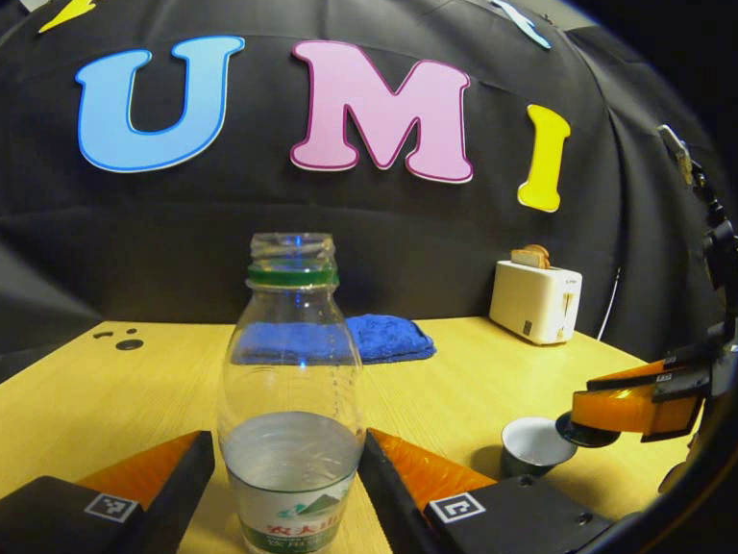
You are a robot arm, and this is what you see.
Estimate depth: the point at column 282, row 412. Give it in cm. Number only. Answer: 9.3
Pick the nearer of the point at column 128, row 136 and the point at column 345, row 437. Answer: point at column 345, row 437
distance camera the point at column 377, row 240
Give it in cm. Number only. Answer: 58.0
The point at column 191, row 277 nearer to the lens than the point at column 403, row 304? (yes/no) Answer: yes
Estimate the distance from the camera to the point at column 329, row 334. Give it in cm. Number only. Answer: 10.1
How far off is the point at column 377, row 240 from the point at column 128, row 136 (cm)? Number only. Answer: 50.6
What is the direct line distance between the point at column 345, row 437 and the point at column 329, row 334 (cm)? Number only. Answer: 4.9
